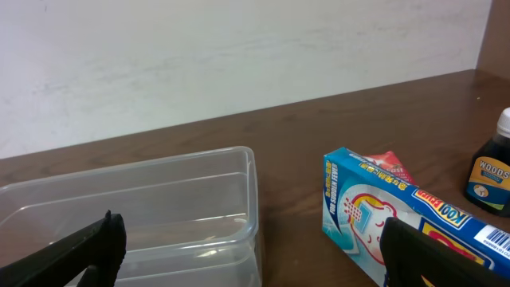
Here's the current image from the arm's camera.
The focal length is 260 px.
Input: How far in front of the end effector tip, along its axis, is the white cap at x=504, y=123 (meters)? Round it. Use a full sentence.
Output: The remaining forward travel before the fingers are even with the white cap at x=504, y=123 is 0.15 m.
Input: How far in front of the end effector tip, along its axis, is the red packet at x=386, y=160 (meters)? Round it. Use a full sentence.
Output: The remaining forward travel before the fingers are even with the red packet at x=386, y=160 is 0.22 m.
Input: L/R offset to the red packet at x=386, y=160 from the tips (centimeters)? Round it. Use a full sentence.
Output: Laterally, the red packet at x=386, y=160 lies away from the gripper tips by 17 cm right.
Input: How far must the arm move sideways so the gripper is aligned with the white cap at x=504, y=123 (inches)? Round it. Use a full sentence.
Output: The lateral move that lines the hand up with the white cap at x=504, y=123 is 9 in right.
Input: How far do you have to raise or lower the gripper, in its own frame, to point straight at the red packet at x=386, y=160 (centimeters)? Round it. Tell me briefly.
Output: Move 9 cm down.
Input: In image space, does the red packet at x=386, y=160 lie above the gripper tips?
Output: Yes.
